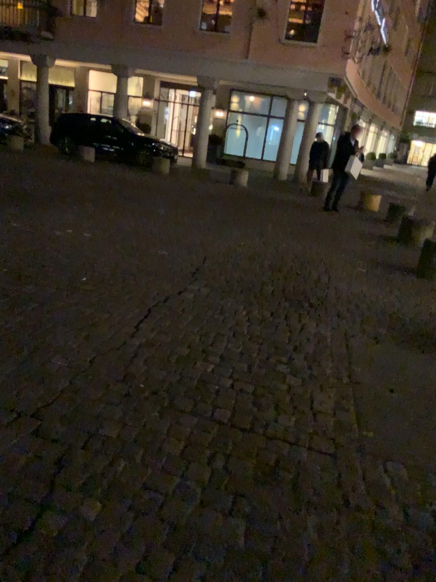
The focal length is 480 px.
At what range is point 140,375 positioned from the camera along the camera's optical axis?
2369 mm

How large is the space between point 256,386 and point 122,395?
688 mm

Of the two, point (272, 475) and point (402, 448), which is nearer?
point (272, 475)

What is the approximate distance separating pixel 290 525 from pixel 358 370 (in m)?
1.40

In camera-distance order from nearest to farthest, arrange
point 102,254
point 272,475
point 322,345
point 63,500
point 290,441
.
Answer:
1. point 63,500
2. point 272,475
3. point 290,441
4. point 322,345
5. point 102,254

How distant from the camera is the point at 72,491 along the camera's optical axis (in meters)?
1.57

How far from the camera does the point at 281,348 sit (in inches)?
116

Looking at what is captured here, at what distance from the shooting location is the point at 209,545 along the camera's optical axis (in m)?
1.45

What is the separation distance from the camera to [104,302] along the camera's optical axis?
3.21m

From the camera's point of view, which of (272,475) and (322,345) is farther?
(322,345)

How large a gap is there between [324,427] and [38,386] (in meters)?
1.30

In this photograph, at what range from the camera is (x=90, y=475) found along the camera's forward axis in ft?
5.44

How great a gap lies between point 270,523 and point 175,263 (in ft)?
9.83

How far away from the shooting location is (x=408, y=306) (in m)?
4.22

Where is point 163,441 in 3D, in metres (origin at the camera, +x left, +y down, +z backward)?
(0.21, 0.62, -1.90)

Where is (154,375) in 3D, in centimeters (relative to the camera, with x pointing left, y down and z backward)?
(31, 45, -239)

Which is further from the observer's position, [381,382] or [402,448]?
[381,382]

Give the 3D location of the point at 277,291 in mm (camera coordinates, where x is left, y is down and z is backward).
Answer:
(-505, 54, -4039)

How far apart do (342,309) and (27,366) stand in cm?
250

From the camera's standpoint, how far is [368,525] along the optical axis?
164cm

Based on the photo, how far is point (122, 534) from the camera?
1448 millimetres

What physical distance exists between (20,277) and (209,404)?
191cm

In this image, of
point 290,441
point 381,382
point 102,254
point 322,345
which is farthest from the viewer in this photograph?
point 102,254
